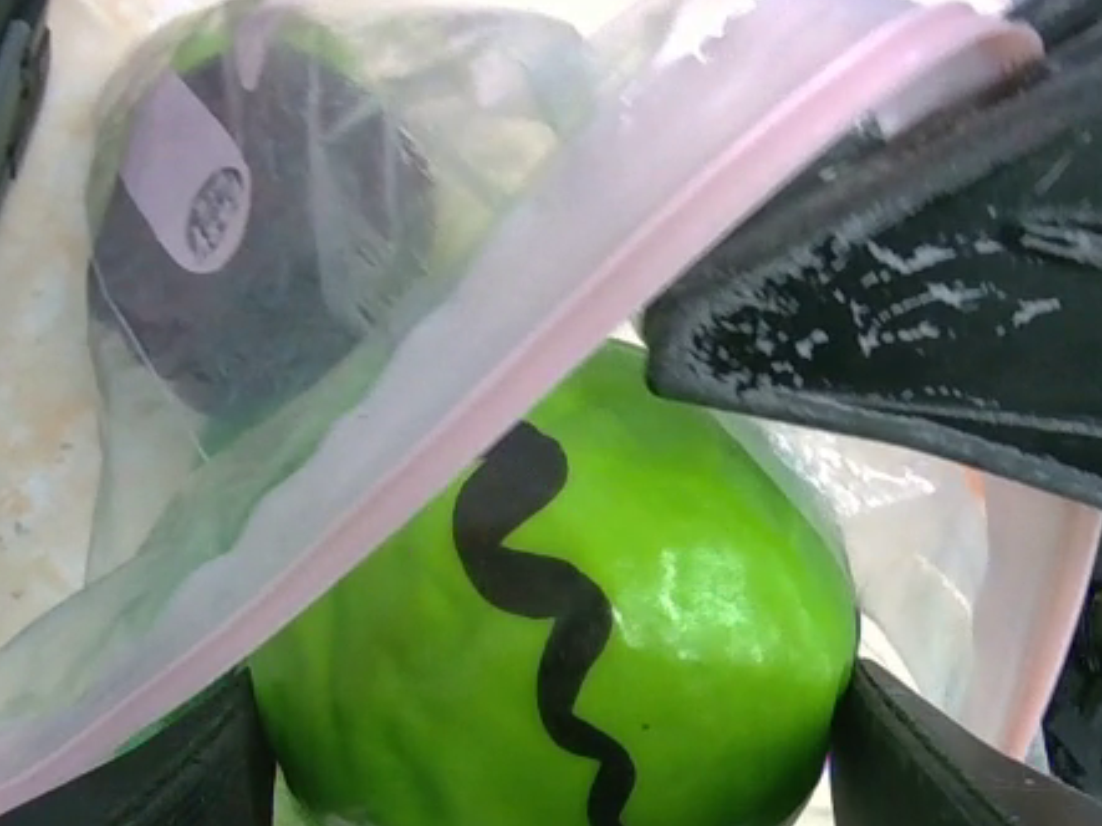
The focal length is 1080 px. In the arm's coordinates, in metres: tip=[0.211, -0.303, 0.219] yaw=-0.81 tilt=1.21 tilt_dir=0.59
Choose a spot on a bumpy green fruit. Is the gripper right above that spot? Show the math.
Bumpy green fruit: pixel (551, 690)
Where the gripper would land: (564, 687)
Offset right in the picture ≈ -0.018 m
Offset up in the picture ≈ -0.008 m
Picture right, in the arm's axes = (cos(yaw), sin(yaw)) = (cos(-0.81), sin(-0.81)) = (0.689, -0.724)
Picture up, in the arm's axes = (-sin(yaw), cos(yaw)) = (0.724, 0.689)
Move = offset right × picture right + offset up × picture up = -0.018 × (0.689, -0.724) + (-0.008) × (0.724, 0.689) = (-0.018, 0.008) m
Target = tip + move = (0.211, -0.303) + (-0.018, 0.008) = (0.193, -0.295) m
Length of the move = √((-0.018)² + 0.008²) = 0.01970 m
Lined up (within 0.02 m)? 0.01970 < 0.02, so yes
